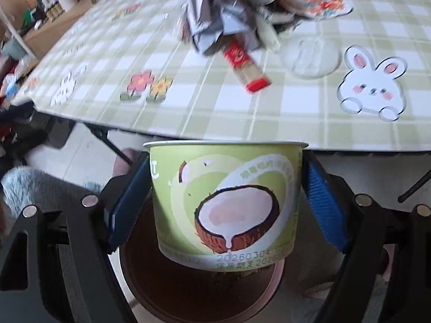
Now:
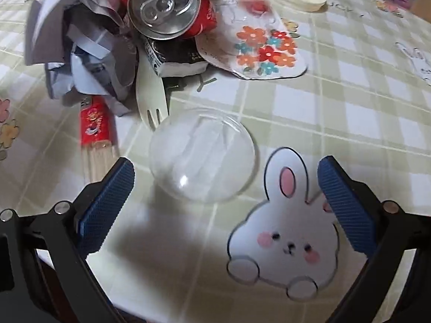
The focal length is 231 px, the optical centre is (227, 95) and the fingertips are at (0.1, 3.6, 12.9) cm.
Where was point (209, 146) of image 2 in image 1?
[311, 52]
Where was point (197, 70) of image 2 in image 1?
[290, 18]
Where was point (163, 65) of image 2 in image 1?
[272, 16]
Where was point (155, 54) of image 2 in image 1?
[265, 11]
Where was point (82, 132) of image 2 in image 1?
[232, 61]
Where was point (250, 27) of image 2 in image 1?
out of view
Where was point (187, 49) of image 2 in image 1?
[279, 9]
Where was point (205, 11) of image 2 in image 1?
out of view
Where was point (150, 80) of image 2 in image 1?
[265, 27]
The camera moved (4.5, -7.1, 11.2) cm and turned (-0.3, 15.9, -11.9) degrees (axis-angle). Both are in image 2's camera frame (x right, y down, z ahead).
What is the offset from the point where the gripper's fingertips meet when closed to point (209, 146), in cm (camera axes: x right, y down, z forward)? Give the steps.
In image 1: (311, 52)
Lens distortion: small
Without the rotation = (311, 52) rotated by (0.3, -15.9, 11.9) degrees = (251, 64)
Parallax in y = 64 - 146 = -82 px
Pixels from centre = 64 - 95 = -31 px
Depth = (focal length * move down - pixels from centre * move ahead) / parallax = (231 * (-7.1) - (-31) * 11.2) / (-82) = (-1640.1 - (-347.2)) / (-82) = -1292.9 / (-82) = 15.8 cm
Right of the camera = (x - centre x) * depth / focal length = (209 - 227) * 15.8 / 231 = -1.2 cm
Down from the camera = (y - centre y) * depth / focal length = (146 - 95) * 15.8 / 231 = 3.5 cm
From the fingertips = (right, down, depth) - fingertips = (-1.2, 3.5, 15.8) - (0.1, 3.6, 12.9) = (-1.3, -0.1, 2.9) cm
Between the fingers? no
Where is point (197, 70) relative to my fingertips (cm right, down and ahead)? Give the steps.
In image 1: (290, 18)
Lens distortion: too large to triangulate
Estimated depth: about 18.1 cm
Right of the camera = (x - centre x) * depth / focal length = (197 - 227) * 18.1 / 231 = -2.4 cm
Down from the camera = (y - centre y) * depth / focal length = (70 - 95) * 18.1 / 231 = -2.0 cm
From the fingertips = (right, down, depth) - fingertips = (-2.4, -2.0, 18.1) - (0.1, 3.6, 12.9) = (-2.5, -5.6, 5.2) cm
Between the fingers? no
